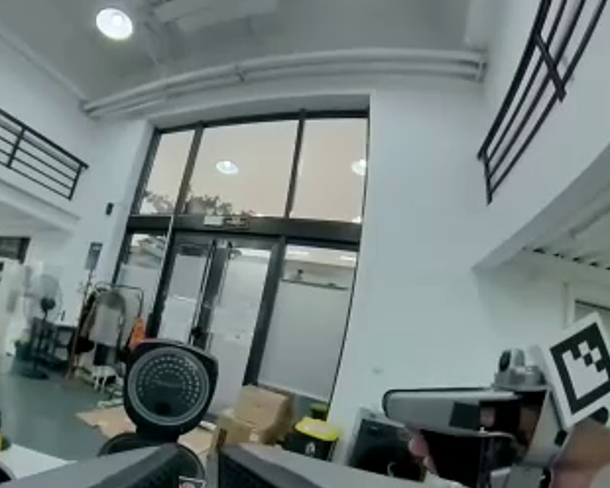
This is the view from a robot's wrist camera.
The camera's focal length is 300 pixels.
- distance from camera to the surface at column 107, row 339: 323.4 cm
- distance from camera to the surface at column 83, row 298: 315.2 cm
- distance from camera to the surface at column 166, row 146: 472.6 cm
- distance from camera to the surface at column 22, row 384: 212.2 cm
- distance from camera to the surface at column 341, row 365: 298.3 cm
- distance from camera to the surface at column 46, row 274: 314.7 cm
